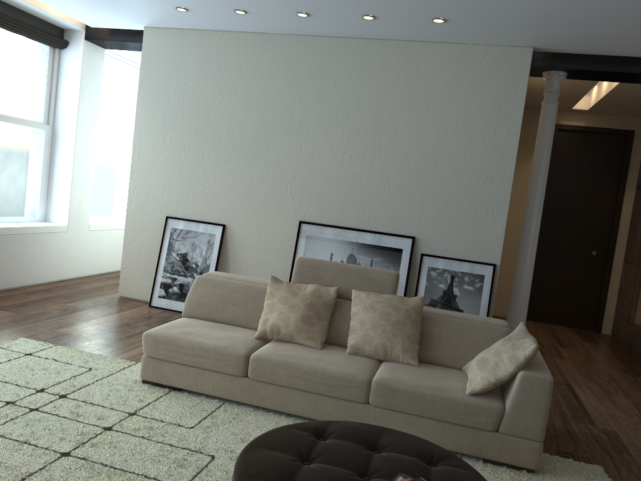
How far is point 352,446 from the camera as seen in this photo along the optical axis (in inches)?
95.5

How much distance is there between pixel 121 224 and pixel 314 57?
12.7ft

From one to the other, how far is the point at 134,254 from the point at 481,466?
4.43 meters

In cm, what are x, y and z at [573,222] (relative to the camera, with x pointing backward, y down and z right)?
(-782, -25, 356)

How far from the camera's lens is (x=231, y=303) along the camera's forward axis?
4.14 meters

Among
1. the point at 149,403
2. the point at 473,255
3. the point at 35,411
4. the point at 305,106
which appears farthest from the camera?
the point at 305,106

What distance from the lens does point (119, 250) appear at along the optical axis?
7.83 meters

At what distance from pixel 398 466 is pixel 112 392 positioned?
6.78 ft

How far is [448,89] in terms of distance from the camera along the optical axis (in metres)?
5.26

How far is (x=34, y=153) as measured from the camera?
257 inches

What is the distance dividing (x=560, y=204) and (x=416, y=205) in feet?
11.4

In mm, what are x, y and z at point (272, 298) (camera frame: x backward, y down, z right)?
(-3964, 413, -342)

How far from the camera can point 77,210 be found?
22.6 feet

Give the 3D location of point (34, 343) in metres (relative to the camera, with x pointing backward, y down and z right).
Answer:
(-4.27, 0.79, -2.20)

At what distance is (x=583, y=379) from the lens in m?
5.29

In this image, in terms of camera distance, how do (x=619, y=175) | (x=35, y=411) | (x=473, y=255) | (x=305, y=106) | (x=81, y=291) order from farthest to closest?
(x=619, y=175)
(x=81, y=291)
(x=305, y=106)
(x=473, y=255)
(x=35, y=411)

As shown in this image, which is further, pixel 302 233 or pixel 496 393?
pixel 302 233

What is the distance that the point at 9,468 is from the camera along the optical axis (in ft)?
8.27

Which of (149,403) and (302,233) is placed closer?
(149,403)

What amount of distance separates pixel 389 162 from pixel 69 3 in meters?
3.55

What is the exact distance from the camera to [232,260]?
591cm

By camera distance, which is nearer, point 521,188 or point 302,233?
point 302,233

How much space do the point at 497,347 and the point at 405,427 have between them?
73 centimetres
